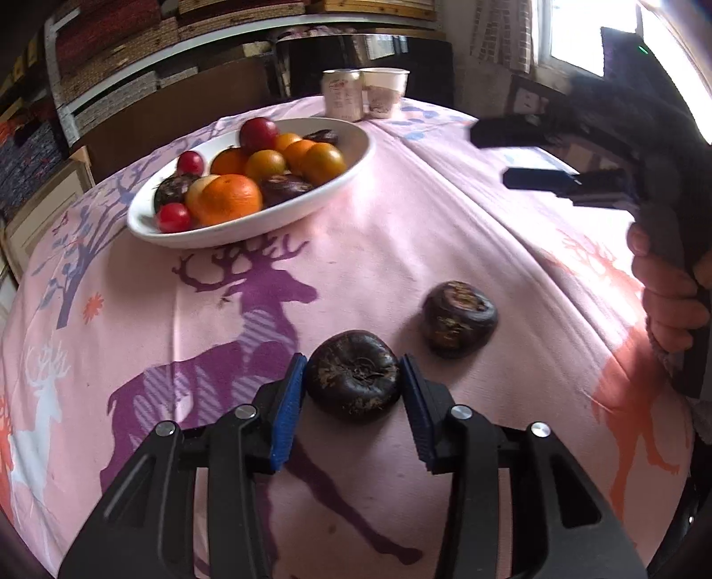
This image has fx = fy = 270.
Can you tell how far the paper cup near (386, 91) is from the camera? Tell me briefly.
Close to 33.2 cm.
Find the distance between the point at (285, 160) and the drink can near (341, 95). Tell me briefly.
Somewhere around 21.5 cm.
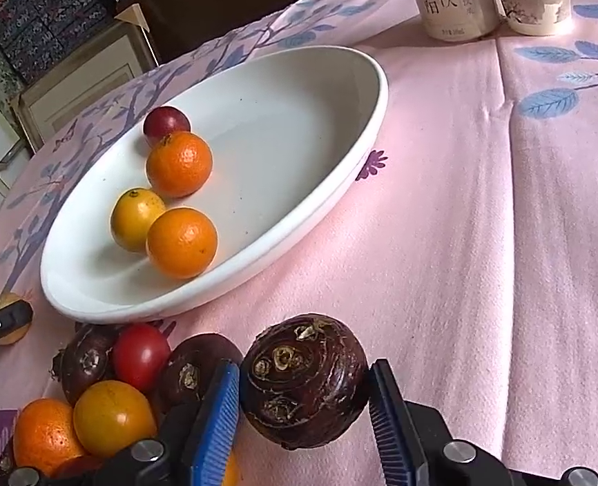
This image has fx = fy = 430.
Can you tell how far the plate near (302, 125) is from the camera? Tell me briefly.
Close to 27.9 cm.
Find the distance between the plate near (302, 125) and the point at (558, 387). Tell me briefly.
Somewhere around 22.3 cm.
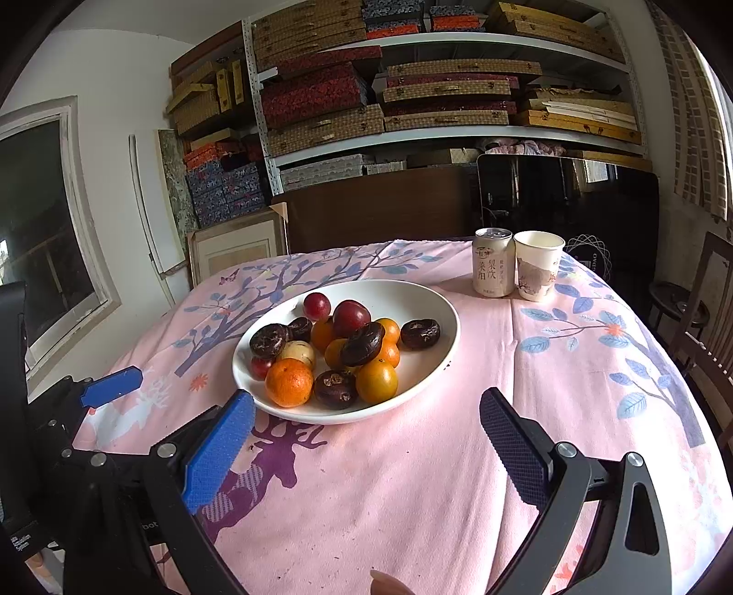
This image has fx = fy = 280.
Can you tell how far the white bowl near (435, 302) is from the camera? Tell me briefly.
Close to 33.8 cm.
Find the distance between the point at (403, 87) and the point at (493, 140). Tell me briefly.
Somewhere around 44.6 cm.
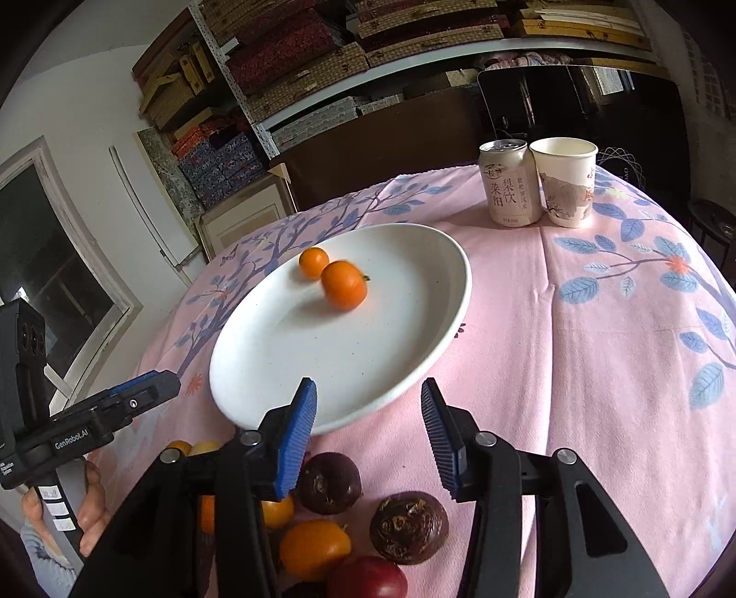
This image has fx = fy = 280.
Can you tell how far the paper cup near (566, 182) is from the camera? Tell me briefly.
Close to 19.7 cm.
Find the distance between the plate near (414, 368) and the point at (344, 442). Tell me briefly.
Somewhere around 7.4 cm.
